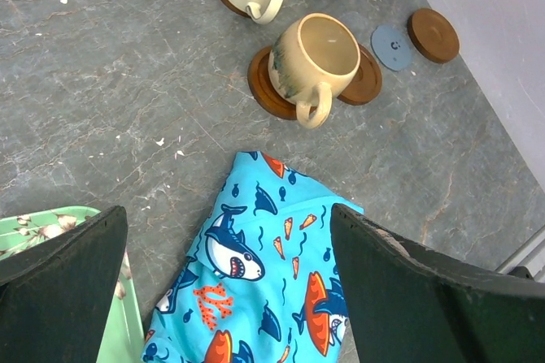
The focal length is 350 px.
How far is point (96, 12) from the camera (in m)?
0.417
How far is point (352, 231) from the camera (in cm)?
12.0
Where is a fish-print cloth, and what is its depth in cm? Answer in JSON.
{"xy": [250, 308], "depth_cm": 34.1}
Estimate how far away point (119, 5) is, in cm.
43.1
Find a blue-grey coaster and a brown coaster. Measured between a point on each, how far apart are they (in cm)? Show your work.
Blue-grey coaster: at (390, 44), depth ≈ 58.7 cm
Brown coaster: at (433, 34), depth ≈ 62.5 cm
Gap across the image ≈ 10.1 cm
Depth gap = 62.5 − 58.7 = 3.8 cm
Total distance = √(gap across the image² + depth gap²) = √(10.1² + 3.8²) = 10.8 cm
